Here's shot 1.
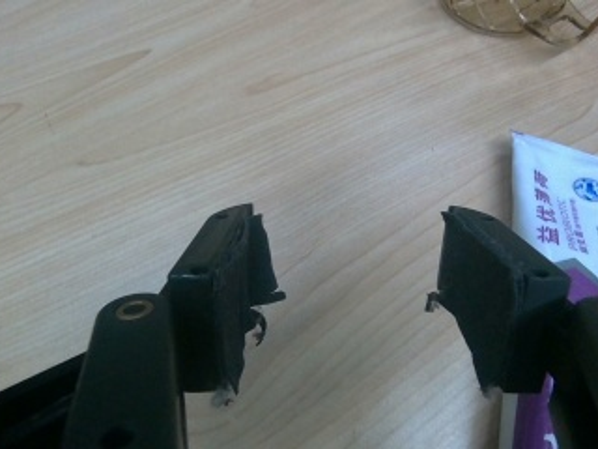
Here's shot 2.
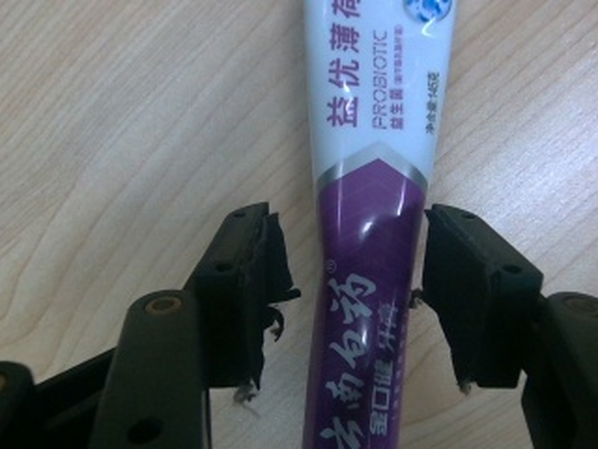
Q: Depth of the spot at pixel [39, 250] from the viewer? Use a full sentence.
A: The distance between the lens and the spot at pixel [39, 250] is 14.4 cm.
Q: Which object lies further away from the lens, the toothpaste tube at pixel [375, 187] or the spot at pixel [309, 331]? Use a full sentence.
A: In this photo, of the toothpaste tube at pixel [375, 187] and the spot at pixel [309, 331], the more distant one is the spot at pixel [309, 331].
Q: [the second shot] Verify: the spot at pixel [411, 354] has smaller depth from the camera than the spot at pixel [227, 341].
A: No
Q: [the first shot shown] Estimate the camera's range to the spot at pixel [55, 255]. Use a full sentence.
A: Relative to the camera, the spot at pixel [55, 255] sits at a depth of 18.3 cm.
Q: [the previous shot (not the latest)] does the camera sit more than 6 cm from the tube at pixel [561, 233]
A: Yes
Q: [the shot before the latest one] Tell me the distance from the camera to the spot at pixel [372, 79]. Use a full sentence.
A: The spot at pixel [372, 79] lies at roughly 21.1 cm from the camera.
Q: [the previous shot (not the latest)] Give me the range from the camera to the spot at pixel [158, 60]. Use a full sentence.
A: Seen from the camera, the spot at pixel [158, 60] lies at a depth of 22.2 cm.
